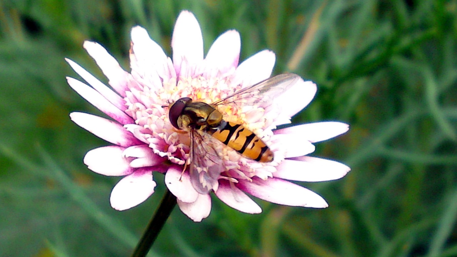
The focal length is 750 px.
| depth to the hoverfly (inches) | 2.7 |
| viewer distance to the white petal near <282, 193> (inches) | 2.5 |
